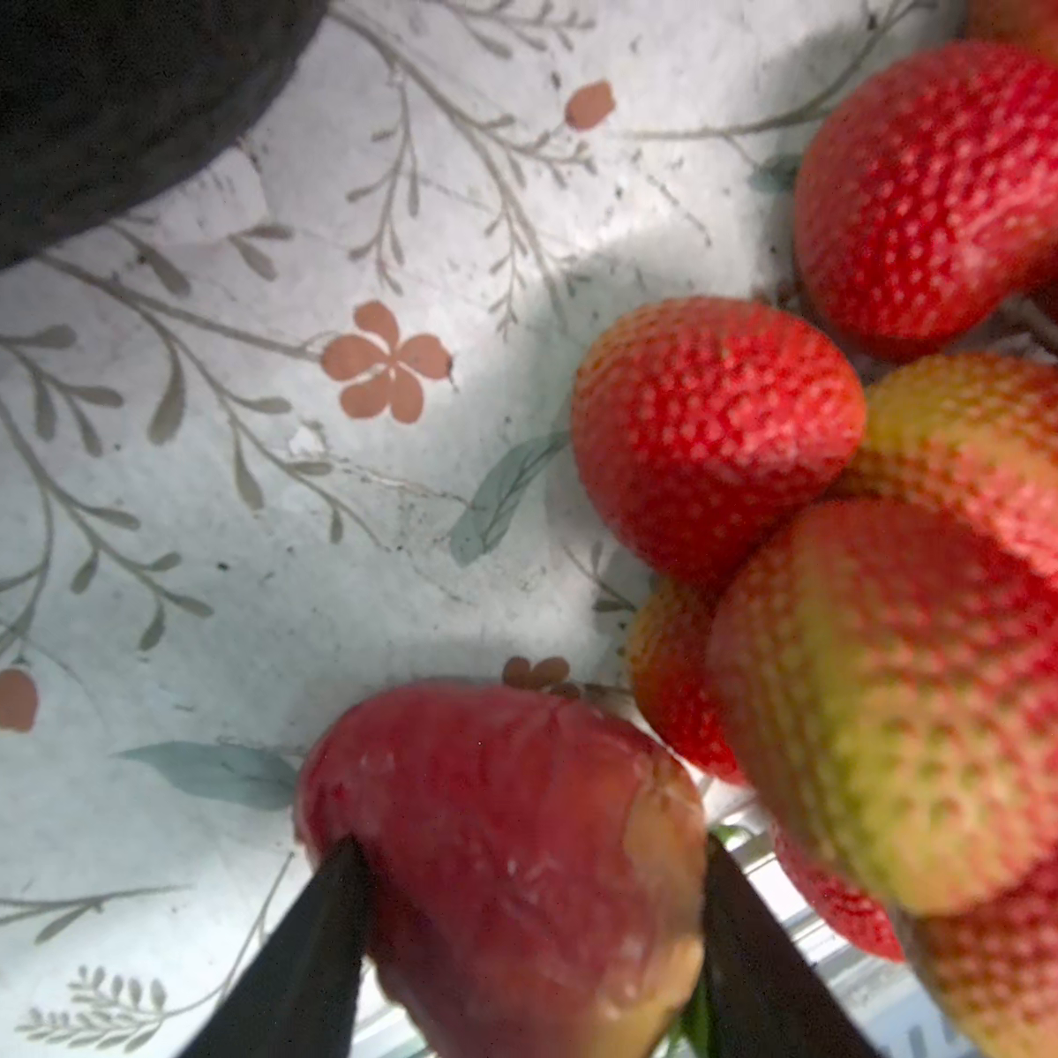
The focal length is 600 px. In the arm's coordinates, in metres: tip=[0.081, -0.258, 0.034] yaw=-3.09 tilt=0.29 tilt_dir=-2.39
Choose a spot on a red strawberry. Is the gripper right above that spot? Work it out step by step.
Red strawberry: at (501, 880)
Where the gripper would land: (517, 873)
Gap right in the image ≈ -0.004 m
Gap up in the image ≈ 0.011 m
Image right, in the arm's axes = (cos(yaw), sin(yaw)) = (cos(-3.09), sin(-3.09)) = (-0.999, -0.052)
Image up, in the arm's axes = (-sin(yaw), cos(yaw)) = (0.052, -0.999)
Move = gap right × image right + gap up × image up = -0.004 × (-0.999, -0.052) + 0.011 × (0.052, -0.999) = (0.005, -0.011) m
Target = tip + move = (0.081, -0.258) + (0.005, -0.011) = (0.086, -0.269) m
Distance to move = √(0.005² + (-0.011)²) = 0.012 m
Lined up (within 0.02 m)? 0.012 < 0.02, so yes
